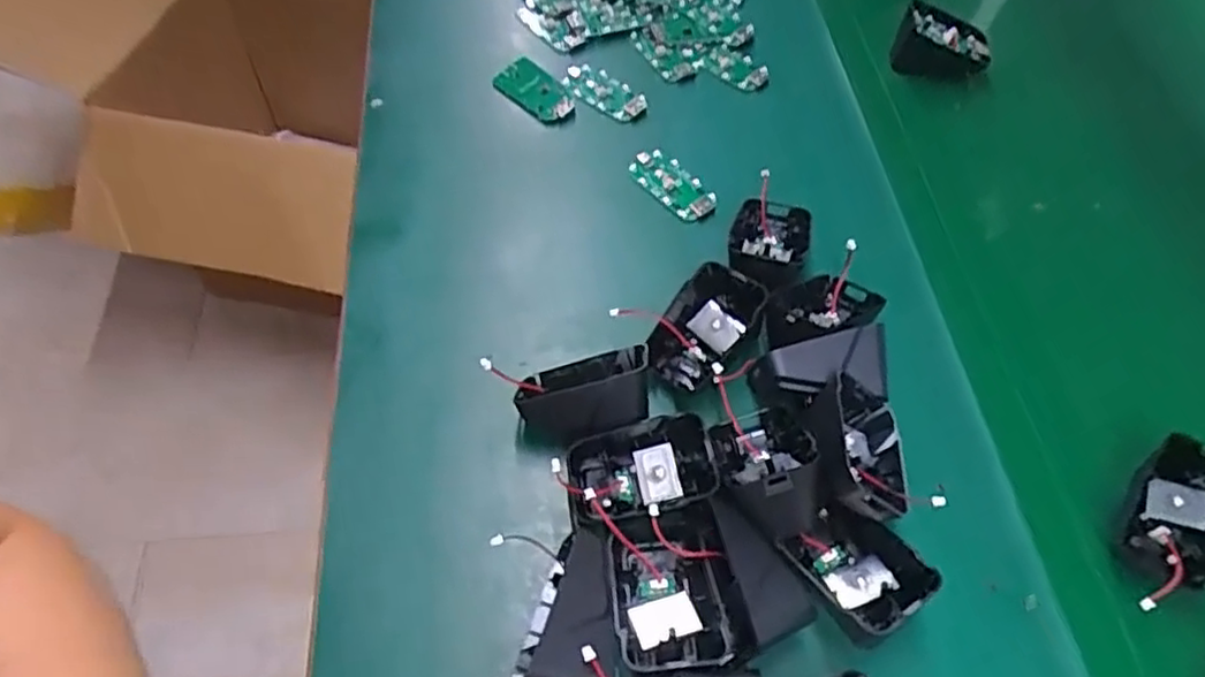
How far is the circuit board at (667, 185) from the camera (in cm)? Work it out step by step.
Edges: (636, 153), (709, 215)
Actual size: about 6.2 cm
Size in the image = sqrt((709 - 636)^2 + (215 - 153)^2) = 96 px
Focal length: about 780 px
Depth = focal length * actual size / size in the image = 780 * 6.2 / 96 = 50.4 cm
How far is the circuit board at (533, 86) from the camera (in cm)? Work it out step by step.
Edges: (504, 68), (570, 116)
Actual size: about 5.7 cm
Size in the image = sqrt((570 - 504)^2 + (116 - 68)^2) = 82 px
Depth = focal length * actual size / size in the image = 780 * 5.7 / 82 = 54.2 cm
